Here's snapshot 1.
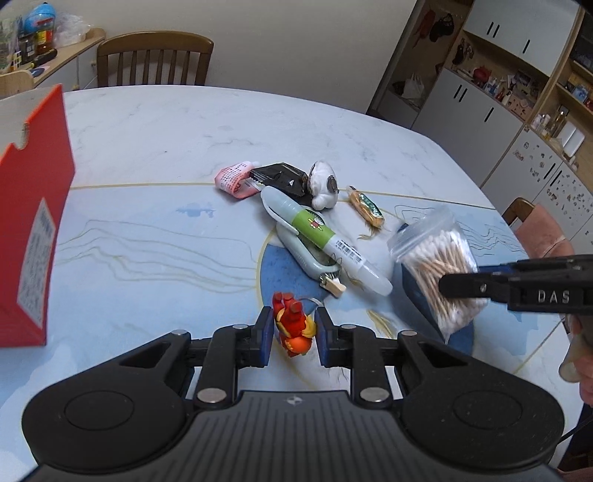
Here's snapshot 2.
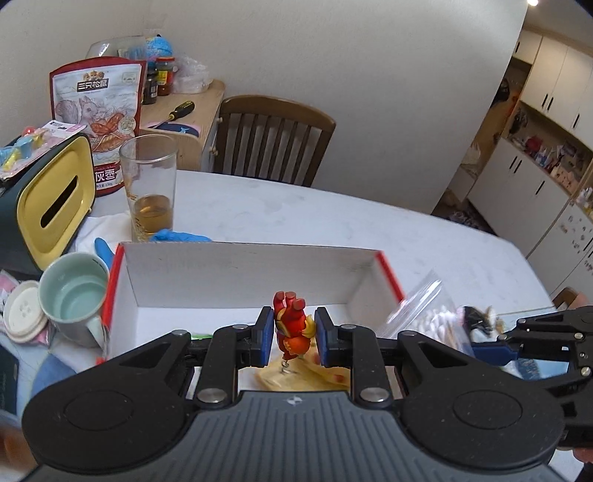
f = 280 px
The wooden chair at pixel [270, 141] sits 108.1 cm from the camera.
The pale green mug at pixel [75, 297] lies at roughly 24.1 cm from the camera.
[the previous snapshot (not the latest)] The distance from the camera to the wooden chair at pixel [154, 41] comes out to 70.5 cm.
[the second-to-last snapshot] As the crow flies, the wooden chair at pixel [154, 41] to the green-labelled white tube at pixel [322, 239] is 102.3 cm.
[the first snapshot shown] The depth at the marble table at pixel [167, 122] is 33.8 cm.
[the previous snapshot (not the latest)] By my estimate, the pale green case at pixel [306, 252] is 23.6 cm from the camera.
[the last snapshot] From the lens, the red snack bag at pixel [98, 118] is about 32.7 cm away.
